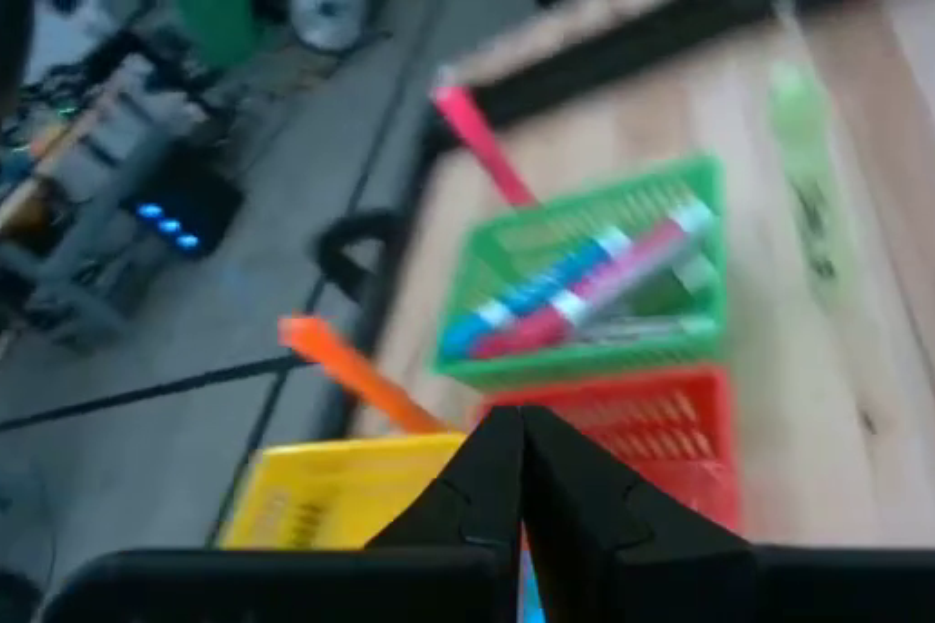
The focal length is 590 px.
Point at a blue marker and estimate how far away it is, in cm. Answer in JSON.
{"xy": [528, 296], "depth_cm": 31.4}
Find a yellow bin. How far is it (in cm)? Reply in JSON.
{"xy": [327, 495], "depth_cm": 36.3}
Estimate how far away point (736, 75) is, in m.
0.404
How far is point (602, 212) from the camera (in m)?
0.333
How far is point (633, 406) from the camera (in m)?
0.252
